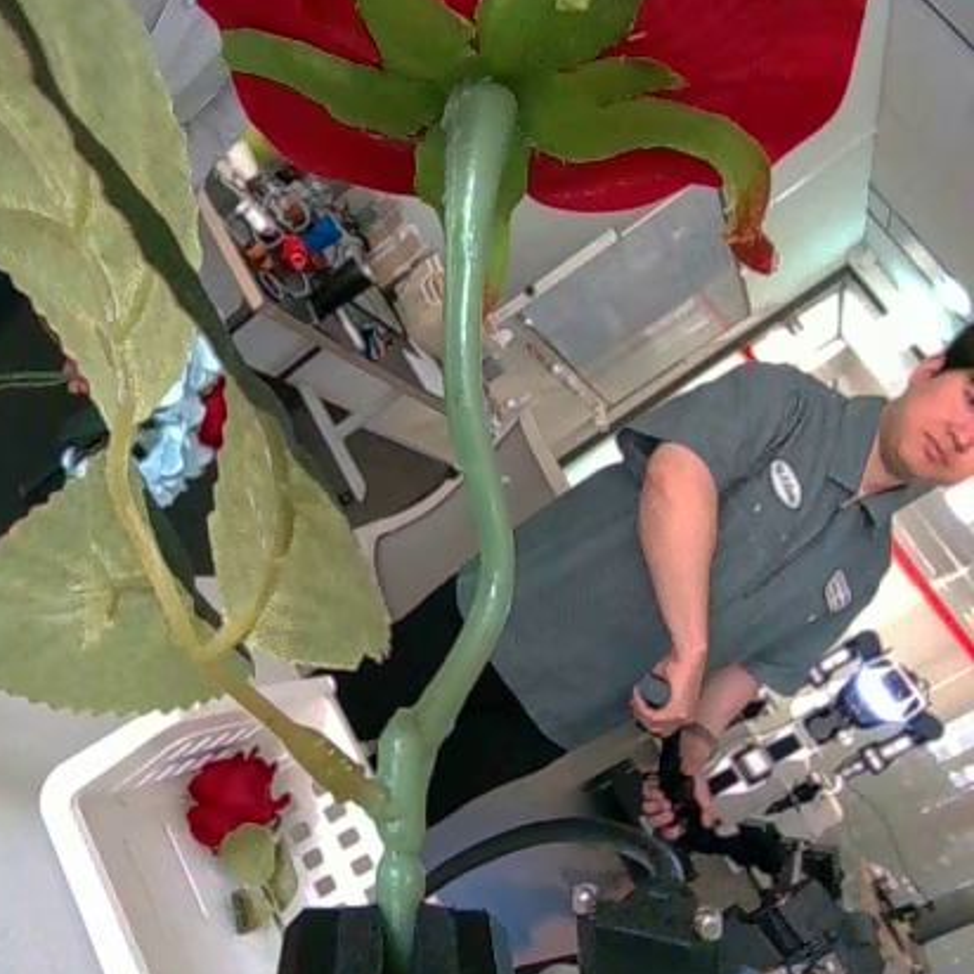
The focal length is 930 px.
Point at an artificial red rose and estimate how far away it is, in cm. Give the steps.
Location: (235, 790)
Endpoints: (187, 817), (273, 778)
Apparent span = √((273 − 187)² + (817 − 778)²) = 94 px
Physical span ≈ 7.4 cm
Distance = focal length × physical span / apparent span = 930 × 7.4 / 94 = 73.2 cm
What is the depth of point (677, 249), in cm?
424.8
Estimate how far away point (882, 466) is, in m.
1.304
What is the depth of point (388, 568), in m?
2.291
